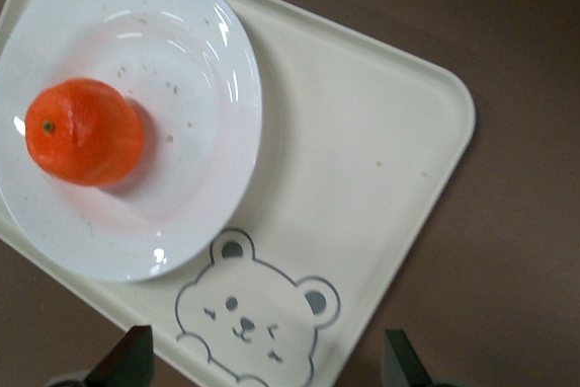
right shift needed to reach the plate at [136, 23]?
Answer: No.
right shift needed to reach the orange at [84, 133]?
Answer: No.
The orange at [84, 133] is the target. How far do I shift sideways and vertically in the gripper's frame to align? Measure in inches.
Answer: 4.9 inches left, 3.5 inches up.
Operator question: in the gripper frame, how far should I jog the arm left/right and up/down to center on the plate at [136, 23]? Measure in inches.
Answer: 4.3 inches left, 6.8 inches up.
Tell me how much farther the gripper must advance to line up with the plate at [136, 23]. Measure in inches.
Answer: Approximately 6.1 inches.
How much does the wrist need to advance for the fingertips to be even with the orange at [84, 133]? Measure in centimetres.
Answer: Approximately 9.8 centimetres.
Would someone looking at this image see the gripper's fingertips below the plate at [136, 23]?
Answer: Yes.
